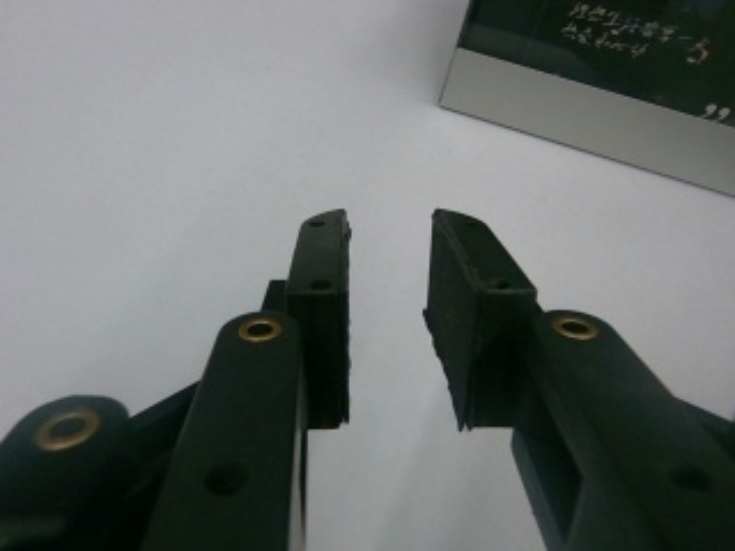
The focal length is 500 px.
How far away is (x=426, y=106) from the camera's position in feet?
0.802

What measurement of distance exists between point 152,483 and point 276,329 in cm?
2.7

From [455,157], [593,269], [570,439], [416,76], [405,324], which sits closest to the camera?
[570,439]

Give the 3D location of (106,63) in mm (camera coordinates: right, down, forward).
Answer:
(-128, -104, 240)

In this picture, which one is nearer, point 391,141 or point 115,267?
point 115,267

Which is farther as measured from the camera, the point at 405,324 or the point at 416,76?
the point at 416,76

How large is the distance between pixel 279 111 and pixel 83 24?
11.9 cm

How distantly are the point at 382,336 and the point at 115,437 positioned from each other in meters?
0.128

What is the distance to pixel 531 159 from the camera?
0.234 meters

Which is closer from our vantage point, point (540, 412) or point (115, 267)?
point (540, 412)

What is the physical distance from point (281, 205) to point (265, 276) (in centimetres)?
3.5

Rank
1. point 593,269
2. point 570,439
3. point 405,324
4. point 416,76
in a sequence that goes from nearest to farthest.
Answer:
point 570,439
point 405,324
point 593,269
point 416,76

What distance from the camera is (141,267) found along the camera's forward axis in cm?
18.6

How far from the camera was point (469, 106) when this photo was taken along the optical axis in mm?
239

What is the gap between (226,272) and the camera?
18.9 centimetres

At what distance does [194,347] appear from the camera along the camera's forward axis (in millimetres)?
173

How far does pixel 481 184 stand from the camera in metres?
0.223

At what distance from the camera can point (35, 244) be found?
187 mm

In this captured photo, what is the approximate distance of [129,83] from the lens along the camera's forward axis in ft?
0.770

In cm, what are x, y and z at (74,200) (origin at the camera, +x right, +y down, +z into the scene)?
(-11.9, -3.0, 19.9)

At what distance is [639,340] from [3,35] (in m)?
0.324

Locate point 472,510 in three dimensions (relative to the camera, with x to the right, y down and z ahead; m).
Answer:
(0.032, 0.073, 0.155)

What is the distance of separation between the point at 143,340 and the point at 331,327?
0.381ft
